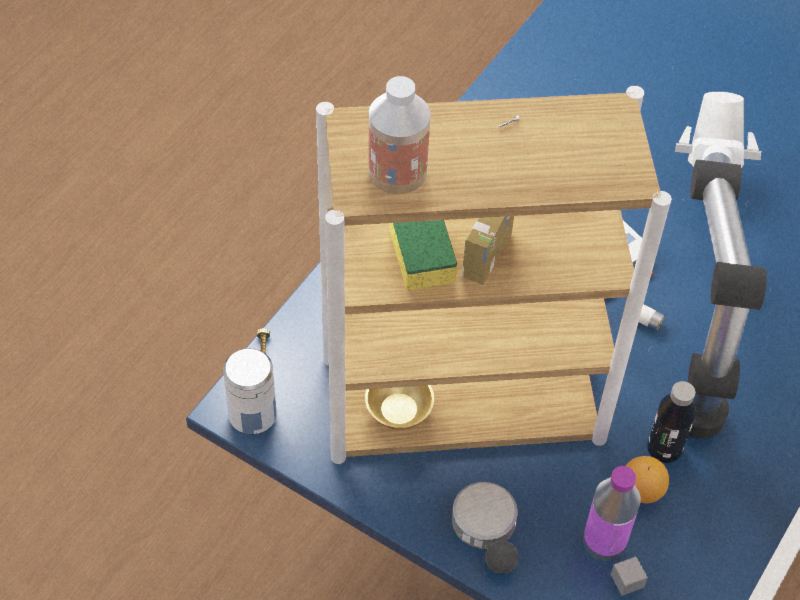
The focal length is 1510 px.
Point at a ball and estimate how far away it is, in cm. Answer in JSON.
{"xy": [501, 557], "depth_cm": 193.5}
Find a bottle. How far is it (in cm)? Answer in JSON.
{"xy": [612, 515], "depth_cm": 188.2}
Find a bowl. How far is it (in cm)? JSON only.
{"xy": [400, 405], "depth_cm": 208.8}
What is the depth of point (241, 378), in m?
1.99
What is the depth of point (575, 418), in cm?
208.7
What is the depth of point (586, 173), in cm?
168.1
